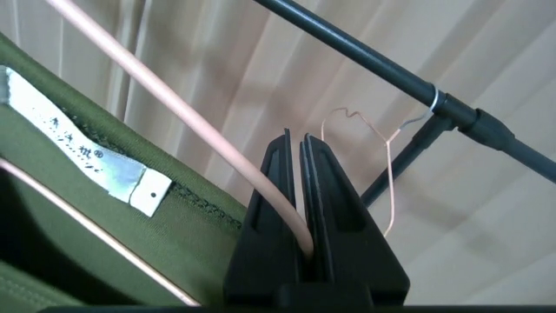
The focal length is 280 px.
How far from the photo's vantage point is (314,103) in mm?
627

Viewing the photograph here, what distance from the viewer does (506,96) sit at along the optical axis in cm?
49.6

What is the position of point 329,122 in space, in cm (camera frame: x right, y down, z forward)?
(11.9, -7.8, 64.0)

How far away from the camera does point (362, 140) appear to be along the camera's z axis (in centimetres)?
63.4

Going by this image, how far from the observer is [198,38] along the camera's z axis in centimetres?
61.2

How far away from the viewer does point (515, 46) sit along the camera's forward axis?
0.452 meters

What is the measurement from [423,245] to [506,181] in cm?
25.5

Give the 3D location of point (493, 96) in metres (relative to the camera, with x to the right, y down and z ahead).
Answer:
(0.388, -0.109, 0.502)

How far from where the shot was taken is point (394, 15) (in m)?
0.479

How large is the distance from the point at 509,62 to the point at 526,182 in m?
0.266

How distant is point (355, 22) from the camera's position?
507mm

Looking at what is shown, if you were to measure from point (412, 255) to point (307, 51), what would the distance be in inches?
23.71

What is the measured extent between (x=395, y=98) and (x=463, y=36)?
0.147 m

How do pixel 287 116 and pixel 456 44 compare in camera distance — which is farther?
pixel 287 116

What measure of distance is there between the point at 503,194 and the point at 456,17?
396 millimetres

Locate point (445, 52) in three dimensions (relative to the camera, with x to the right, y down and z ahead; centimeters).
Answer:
(29.0, -17.9, 48.2)

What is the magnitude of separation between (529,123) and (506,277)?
0.441 meters

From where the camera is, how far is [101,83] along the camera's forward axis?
0.783 meters

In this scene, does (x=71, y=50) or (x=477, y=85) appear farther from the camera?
(x=71, y=50)

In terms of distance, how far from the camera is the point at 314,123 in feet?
2.159

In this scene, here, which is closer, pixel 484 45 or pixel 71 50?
pixel 484 45
